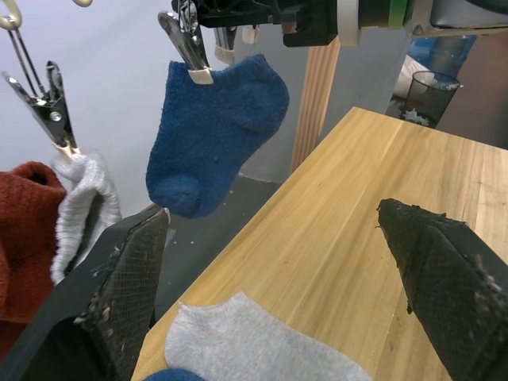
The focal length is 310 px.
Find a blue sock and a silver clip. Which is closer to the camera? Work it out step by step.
Blue sock: at (217, 123), depth ≈ 24.6 cm
Silver clip: at (186, 37), depth ≈ 17.7 cm
Compare the depths: 17.7 < 24.6
Closer to the camera: silver clip
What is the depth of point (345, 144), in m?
0.524
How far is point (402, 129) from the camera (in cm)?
56.5
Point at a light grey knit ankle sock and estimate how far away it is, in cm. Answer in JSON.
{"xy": [232, 340], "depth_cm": 27.6}
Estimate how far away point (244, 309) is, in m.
0.298
